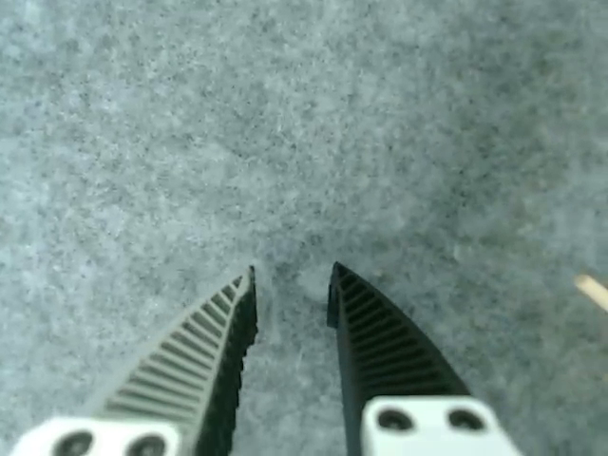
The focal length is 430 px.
Compute the norm of the vector from the point at x=555, y=185 to the point at x=16, y=150.
A) 0.17m
B) 0.10m
=> A) 0.17m
What's the depth of the point at x=218, y=191 in this frame?
A) 0.14m
B) 0.09m
=> A) 0.14m
Range to the point at x=138, y=26?
A) 0.13m
B) 0.21m
=> A) 0.13m
Depth of the point at x=482, y=20 from the viewer?
A) 0.29m
B) 0.13m
C) 0.06m
=> B) 0.13m
